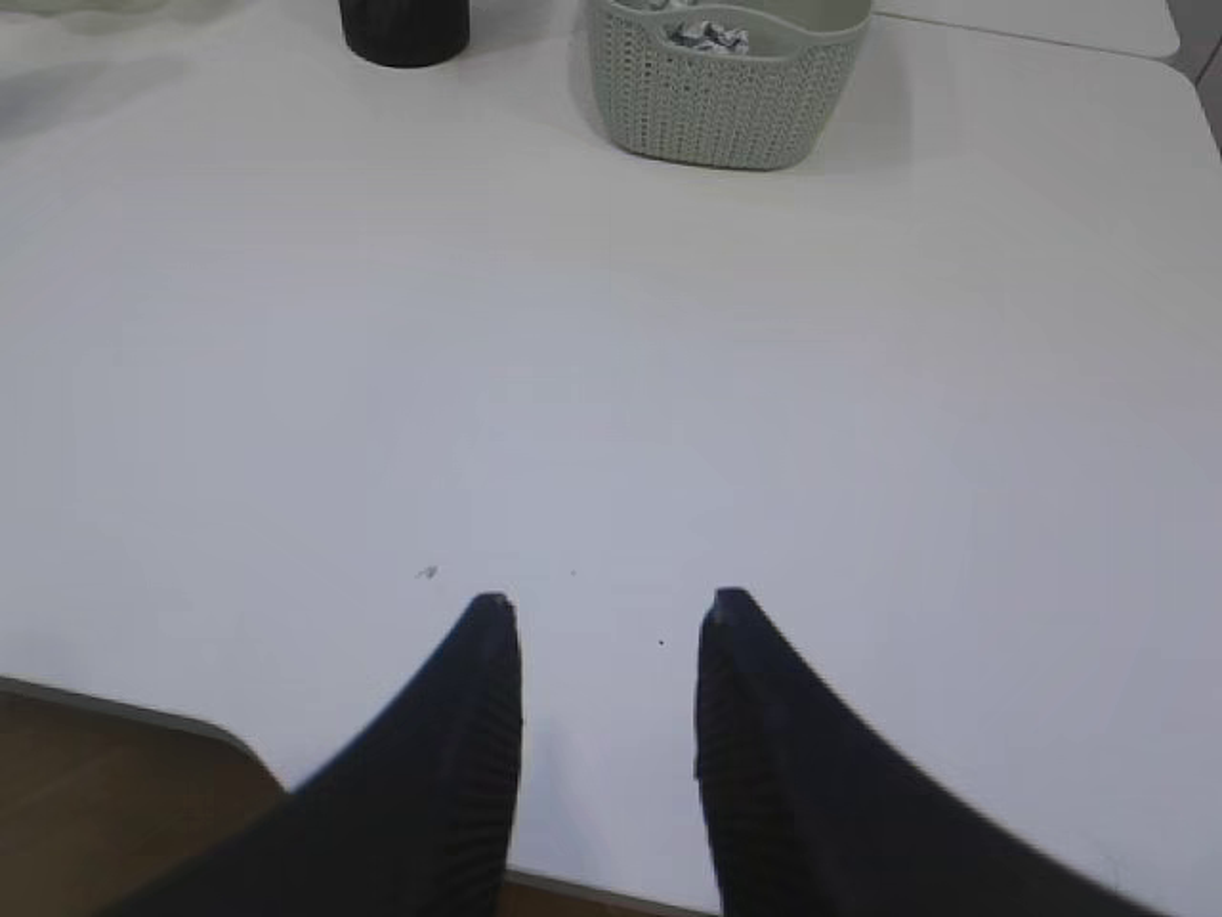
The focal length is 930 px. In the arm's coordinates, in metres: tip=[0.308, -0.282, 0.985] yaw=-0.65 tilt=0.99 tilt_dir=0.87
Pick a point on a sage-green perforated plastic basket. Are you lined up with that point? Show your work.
Sage-green perforated plastic basket: at (676, 104)
Where the gripper would land if it went straight down: (544, 857)
Error right in the image ~ 0.064 m
Error up in the image ~ 0.365 m
Image right, in the arm's axes = (cos(yaw), sin(yaw)) = (cos(-0.65), sin(-0.65)) = (0.796, -0.605)
Image up, in the arm's axes = (-sin(yaw), cos(yaw)) = (0.605, 0.796)
Move = error right * image right + error up * image up = 0.064 * (0.796, -0.605) + 0.365 * (0.605, 0.796) = (0.272, 0.252) m
Target = tip + move = (0.308, -0.282) + (0.272, 0.252) = (0.580, -0.030) m
Length of the move = sqrt(0.272**2 + 0.252**2) = 0.371 m
Lined up (within 0.02 m)? 0.371 >= 0.02, so no
